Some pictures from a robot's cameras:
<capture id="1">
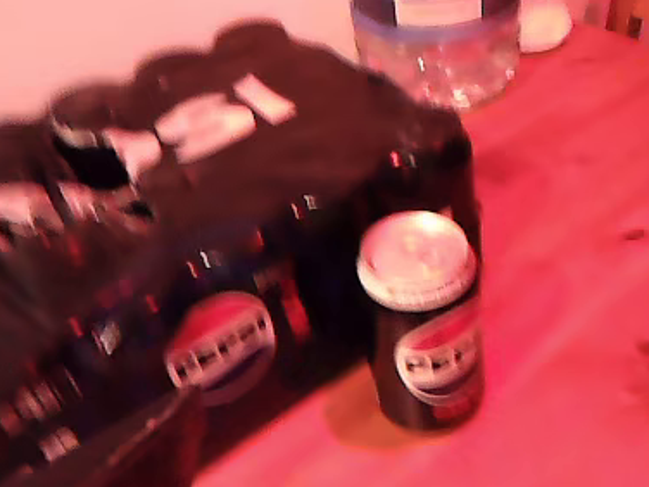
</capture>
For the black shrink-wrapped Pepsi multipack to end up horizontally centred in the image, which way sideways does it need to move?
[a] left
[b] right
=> b
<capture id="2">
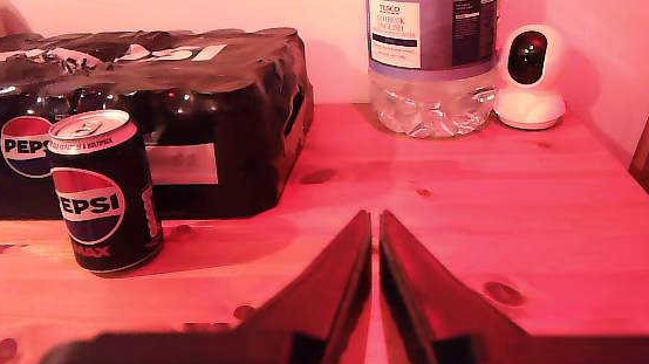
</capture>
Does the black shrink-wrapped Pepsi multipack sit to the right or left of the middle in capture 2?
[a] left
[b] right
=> a
